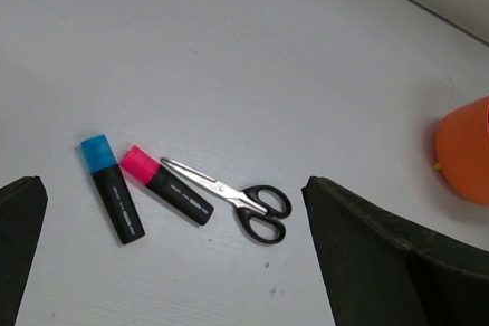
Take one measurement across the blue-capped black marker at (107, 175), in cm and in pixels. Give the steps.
Real size ≈ 10.3 cm
Edges: (92, 137), (133, 240)
Apparent size = √((133 − 92)² + (240 − 137)²) = 111 px
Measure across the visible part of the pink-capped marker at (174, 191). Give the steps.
Real size ≈ 10.4 cm
Edges: (126, 155), (209, 218)
Apparent size = √((209 − 126)² + (218 − 155)²) = 104 px
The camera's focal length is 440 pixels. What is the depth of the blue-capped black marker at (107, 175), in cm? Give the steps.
Depth = focal length × real size ÷ apparent size = 440 × 10.3 ÷ 111 = 40.8 cm
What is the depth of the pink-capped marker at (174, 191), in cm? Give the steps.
Depth = focal length × real size ÷ apparent size = 440 × 10.4 ÷ 104 = 44.0 cm
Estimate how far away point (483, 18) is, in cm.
76.2
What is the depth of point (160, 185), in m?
0.426
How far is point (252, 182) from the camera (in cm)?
48.7
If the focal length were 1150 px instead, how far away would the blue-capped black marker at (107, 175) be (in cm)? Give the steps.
Depth = focal length × real size ÷ apparent size = 1150 × 10.3 ÷ 111 = 106.7 cm
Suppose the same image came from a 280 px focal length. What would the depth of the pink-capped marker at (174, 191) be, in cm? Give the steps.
Depth = focal length × real size ÷ apparent size = 280 × 10.4 ÷ 104 = 28.0 cm
